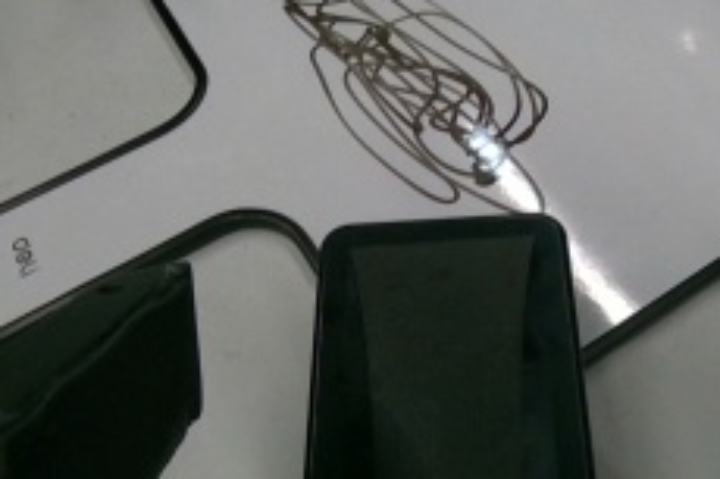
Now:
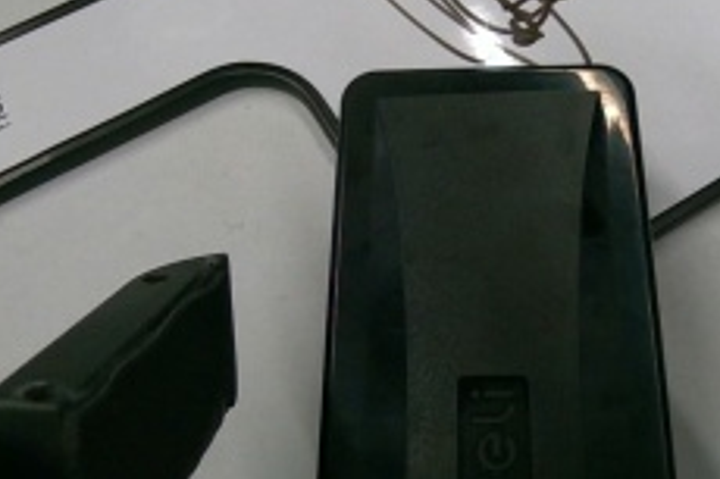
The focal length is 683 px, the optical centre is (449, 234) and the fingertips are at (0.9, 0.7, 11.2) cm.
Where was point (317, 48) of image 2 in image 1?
[306, 193]
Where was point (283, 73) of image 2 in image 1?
[275, 217]
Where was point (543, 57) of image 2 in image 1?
[500, 196]
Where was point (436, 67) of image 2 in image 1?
[401, 218]
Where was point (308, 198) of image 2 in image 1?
[295, 328]
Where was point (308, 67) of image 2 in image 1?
[297, 210]
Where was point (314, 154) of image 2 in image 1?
[302, 288]
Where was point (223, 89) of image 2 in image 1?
[224, 231]
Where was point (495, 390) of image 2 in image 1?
out of view
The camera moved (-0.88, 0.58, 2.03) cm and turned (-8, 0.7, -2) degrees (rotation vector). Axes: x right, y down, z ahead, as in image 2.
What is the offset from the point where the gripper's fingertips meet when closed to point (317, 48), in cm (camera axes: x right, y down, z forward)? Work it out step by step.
Match in image 1: (306, 193)
Lens distortion: small
Without the rotation = (306, 193) rotated by (8, -0.7, 2) degrees = (298, 90)
Parallax in y = 90 − 48 = 42 px
Pixels from centre = 90 − 234 = -144 px
Depth = (focal length × move down − pixels from centre × move ahead) ÷ parallax = (683 × 0.58 − (-144) × 2.03) ÷ 42 = (396.14 − (-292.32)) ÷ 42 = 688.46 ÷ 42 = 16.4 cm
Right of the camera = (x − centre x) × depth ÷ focal length = (317 − 449) × 16.4 ÷ 683 = -3.2 cm
Down from the camera = (y − centre y) × depth ÷ focal length = (48 − 234) × 16.4 ÷ 683 = -4.5 cm
Offset = (right, down, depth) − fingertips = (-3.2, -4.5, 16.4) − (0.9, 0.7, 11.2) = (-4.1, -5.2, 5.2) cm
Between the fingers? no
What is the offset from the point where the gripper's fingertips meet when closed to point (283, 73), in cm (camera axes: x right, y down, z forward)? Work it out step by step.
Match in image 1: (275, 217)
Lens distortion: small
Without the rotation = (275, 217) rotated by (8, -0.7, 2) degrees = (266, 114)
Parallax in y = 114 − 73 = 41 px
Pixels from centre = 114 − 234 = -120 px
Depth = (focal length × move down − pixels from centre × move ahead) ÷ parallax = (683 × 0.58 − (-120) × 2.03) ÷ 41 = (396.14 − (-243.6)) ÷ 41 = 639.74 ÷ 41 = 15.6 cm
Right of the camera = (x − centre x) × depth ÷ focal length = (283 − 449) × 15.6 ÷ 683 = -3.8 cm
Down from the camera = (y − centre y) × depth ÷ focal length = (73 − 234) × 15.6 ÷ 683 = -3.7 cm
Offset = (right, down, depth) − fingertips = (-3.8, -3.7, 15.6) − (0.9, 0.7, 11.2) = (-4.7, -4.4, 4.4) cm
Between the fingers? no
